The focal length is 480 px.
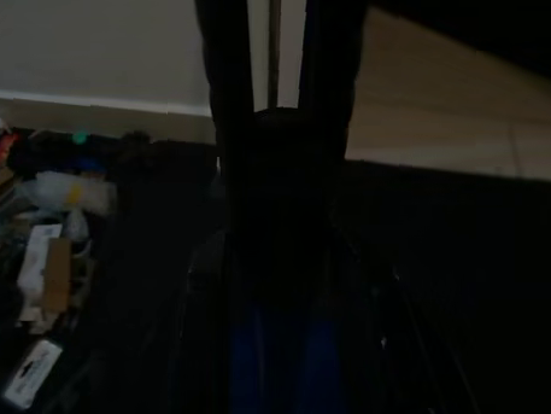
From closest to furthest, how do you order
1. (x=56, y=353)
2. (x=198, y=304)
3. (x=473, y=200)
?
(x=198, y=304) → (x=56, y=353) → (x=473, y=200)

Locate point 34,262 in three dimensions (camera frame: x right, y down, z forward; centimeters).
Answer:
(-42.3, 9.7, 83.8)

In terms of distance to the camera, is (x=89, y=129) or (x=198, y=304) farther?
(x=89, y=129)

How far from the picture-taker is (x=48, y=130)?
3.536 feet

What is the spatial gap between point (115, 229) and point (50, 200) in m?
0.131

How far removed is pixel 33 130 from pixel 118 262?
16.73 inches

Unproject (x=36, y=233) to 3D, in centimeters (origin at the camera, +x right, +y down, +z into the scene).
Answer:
(-43.8, 4.8, 87.4)

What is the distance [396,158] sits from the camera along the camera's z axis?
106.5 cm

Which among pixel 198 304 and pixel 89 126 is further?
pixel 89 126

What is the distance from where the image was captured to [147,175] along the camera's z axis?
1007mm

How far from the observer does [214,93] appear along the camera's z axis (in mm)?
75

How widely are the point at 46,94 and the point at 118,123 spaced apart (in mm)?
162

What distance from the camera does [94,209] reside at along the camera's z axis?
0.919m

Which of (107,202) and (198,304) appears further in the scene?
(107,202)

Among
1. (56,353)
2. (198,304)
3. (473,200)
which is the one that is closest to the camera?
(198,304)

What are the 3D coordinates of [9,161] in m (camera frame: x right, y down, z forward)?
(-0.540, -0.093, 0.956)

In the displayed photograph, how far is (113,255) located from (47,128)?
0.380 meters

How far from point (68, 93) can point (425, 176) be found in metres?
0.765

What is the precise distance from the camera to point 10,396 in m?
0.757

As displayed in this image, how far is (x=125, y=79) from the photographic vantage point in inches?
37.08

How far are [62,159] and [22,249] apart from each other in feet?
0.716

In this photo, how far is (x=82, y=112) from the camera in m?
1.021

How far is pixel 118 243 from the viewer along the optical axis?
92.0cm
